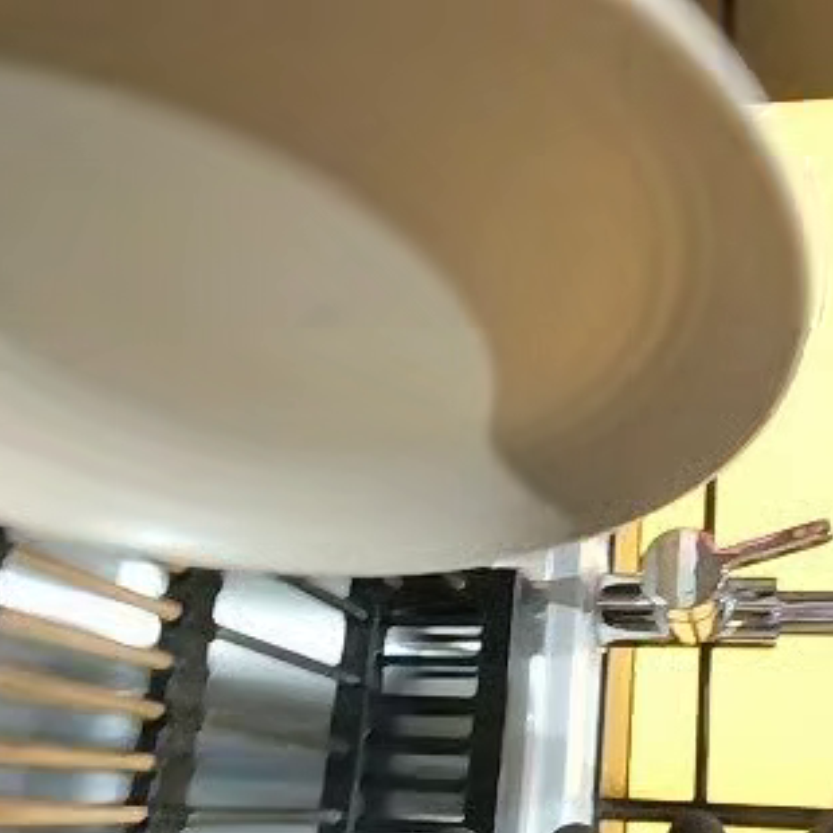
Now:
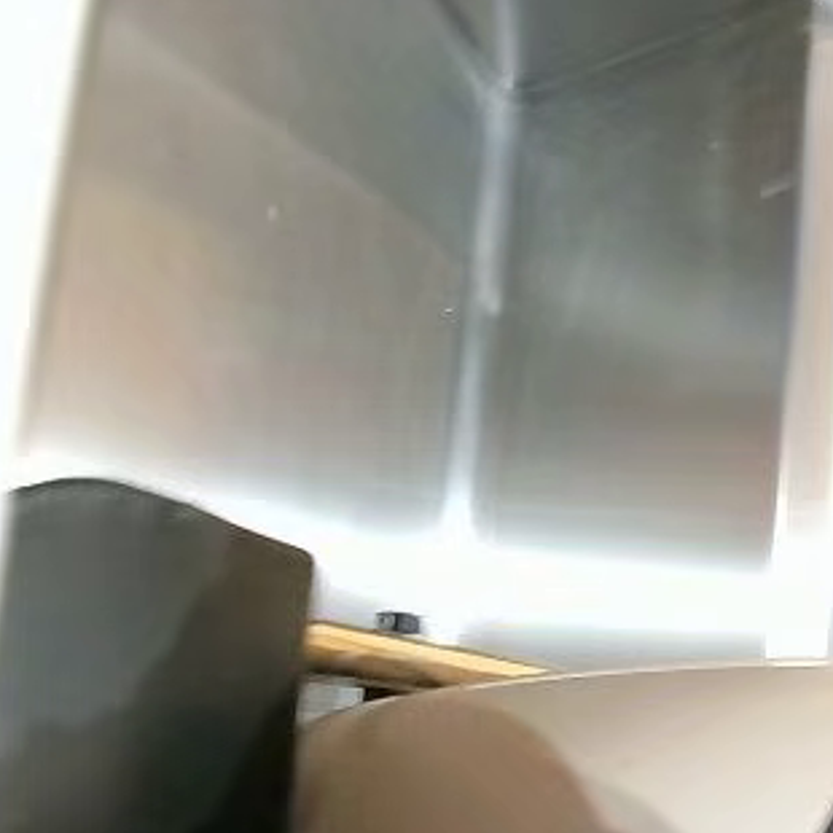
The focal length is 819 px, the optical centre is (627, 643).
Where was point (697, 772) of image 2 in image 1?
out of view
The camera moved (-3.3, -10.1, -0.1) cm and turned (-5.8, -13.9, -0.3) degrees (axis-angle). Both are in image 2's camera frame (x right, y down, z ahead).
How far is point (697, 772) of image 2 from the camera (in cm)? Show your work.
Match in image 1: out of view, so can't triangulate
Estimated depth ≈ 8.2 cm
